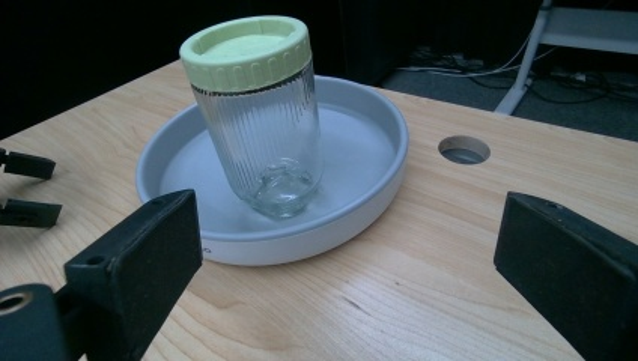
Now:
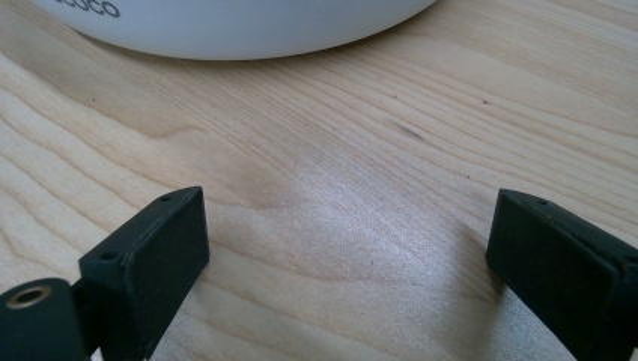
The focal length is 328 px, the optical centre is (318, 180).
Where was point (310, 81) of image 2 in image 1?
[302, 273]
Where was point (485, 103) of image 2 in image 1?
[397, 284]
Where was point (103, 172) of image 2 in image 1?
[194, 329]
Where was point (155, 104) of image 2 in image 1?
[221, 288]
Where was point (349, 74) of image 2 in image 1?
[324, 267]
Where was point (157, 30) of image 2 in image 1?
[227, 257]
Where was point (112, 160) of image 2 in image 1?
[199, 322]
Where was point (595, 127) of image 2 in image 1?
[458, 298]
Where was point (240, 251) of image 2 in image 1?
out of view
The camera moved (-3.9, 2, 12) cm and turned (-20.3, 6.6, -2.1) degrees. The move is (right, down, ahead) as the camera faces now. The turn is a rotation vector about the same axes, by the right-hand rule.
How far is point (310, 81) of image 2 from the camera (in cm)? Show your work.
Same point in image 1: (302, 273)
Lens distortion: small
Without the rotation = (302, 273) rotated by (20.3, -6.6, 2.1) degrees = (263, 153)
Shift in y = 153 - 81 = 72 px
Pixels from centre = 153 - 180 = -27 px
Depth = (focal length × move down - pixels from centre × move ahead) / shift = (328 × 2 - (-27) × 12) / 72 = (656 - (-324)) / 72 = 980 / 72 = 13.6 cm
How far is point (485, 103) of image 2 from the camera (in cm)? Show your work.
Same point in image 1: (397, 284)
Lens distortion: small
Without the rotation = (397, 284) rotated by (20.3, -6.6, 2.1) degrees = (353, 166)
Shift in x = 353 - 485 = -132 px
Pixels from centre = 353 - 318 = 35 px
Depth = (focal length × move right - pixels from centre × move ahead) / shift = (328 × (-3.9) - 35 × 12) / (-132) = (-1279.2 - 420) / (-132) = -1699.2 / (-132) = 12.9 cm
